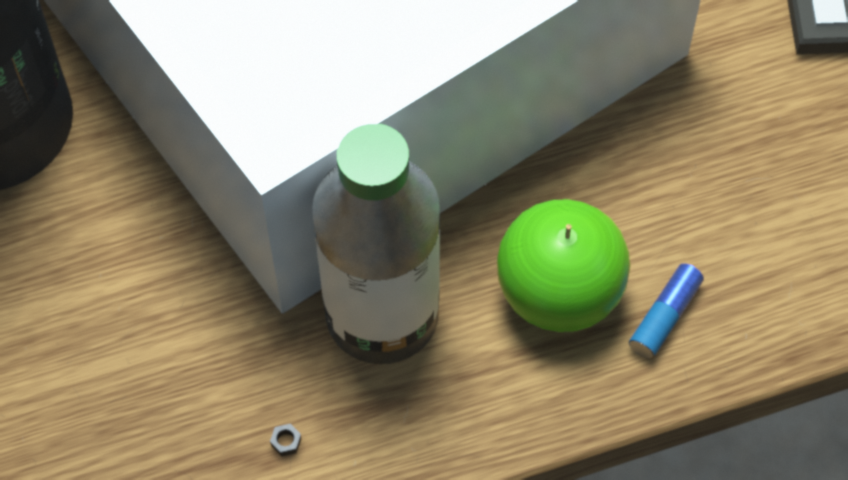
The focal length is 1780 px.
<question>Estimate how far from the lens the nut at 285,431 is. Tell me briefly.</question>
<answer>Estimated at 0.842 meters.</answer>
<question>Depth reading at the bottle at 378,248? Answer in a sentence.</question>
<answer>The camera is 0.763 meters from the bottle at 378,248.</answer>
<question>distance camera the battery at 666,311
Answer in a sentence.</question>
<answer>It's 0.859 meters away.</answer>
<question>camera to the spot at pixel 464,26 distance pls
Answer in a sentence.</question>
<answer>I'd say 0.951 meters.</answer>
<question>Between the nut at 285,431 and the bottle at 378,248, what's the distance? Tell me briefly.</question>
<answer>Straight line: 0.126 meters.</answer>
<question>Quick one: depth of the spot at pixel 366,300? Answer in a sentence.</question>
<answer>I'd say 0.800 meters.</answer>
<question>From this vantage point, how far off is the spot at pixel 432,223? Tell me briefly.</question>
<answer>About 0.774 meters.</answer>
<question>Judging from the image, how far is the battery at 666,311 from the spot at pixel 354,215? Answer in a sentence.</question>
<answer>My estimate is 0.185 meters.</answer>
